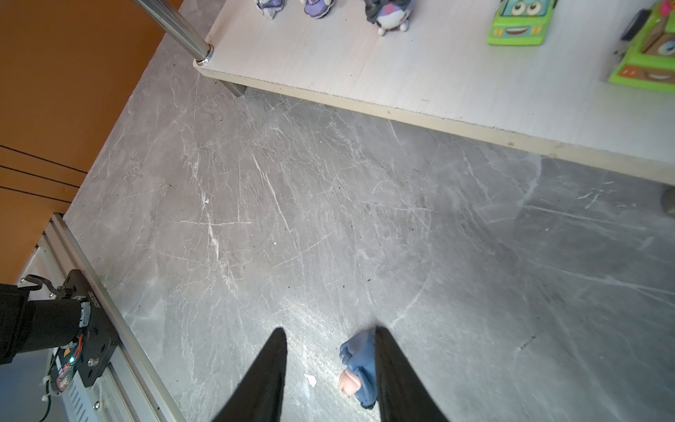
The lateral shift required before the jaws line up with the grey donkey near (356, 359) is 2 cm right.
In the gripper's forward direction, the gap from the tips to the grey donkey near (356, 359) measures 5 cm.
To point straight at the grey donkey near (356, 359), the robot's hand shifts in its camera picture down.
